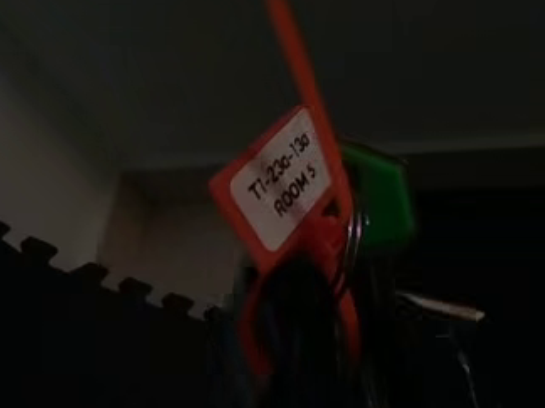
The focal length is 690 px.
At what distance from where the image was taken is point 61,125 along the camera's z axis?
88.3cm

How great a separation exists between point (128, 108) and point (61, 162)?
0.476 feet

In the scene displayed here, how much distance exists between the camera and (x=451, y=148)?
85.0 centimetres

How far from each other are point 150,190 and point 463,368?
91.6cm

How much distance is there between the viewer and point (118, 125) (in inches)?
34.50

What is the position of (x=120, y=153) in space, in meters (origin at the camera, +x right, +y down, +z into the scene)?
(-0.196, -0.064, 0.914)

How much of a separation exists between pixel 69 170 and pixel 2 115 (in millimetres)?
111

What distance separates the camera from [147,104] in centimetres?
85.3

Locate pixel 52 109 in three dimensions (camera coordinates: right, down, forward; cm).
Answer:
(-26.7, -11.4, 86.9)

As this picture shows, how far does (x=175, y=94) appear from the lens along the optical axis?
837 mm

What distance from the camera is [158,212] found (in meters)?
1.037

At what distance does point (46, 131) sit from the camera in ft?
2.947

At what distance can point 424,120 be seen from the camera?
0.811m

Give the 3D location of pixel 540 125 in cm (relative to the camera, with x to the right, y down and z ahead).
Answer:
(32.0, -9.4, 80.6)

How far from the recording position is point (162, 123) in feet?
2.852

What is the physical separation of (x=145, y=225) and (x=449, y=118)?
48.9 cm

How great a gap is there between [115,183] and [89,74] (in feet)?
0.616

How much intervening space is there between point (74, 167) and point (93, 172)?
0.024 metres
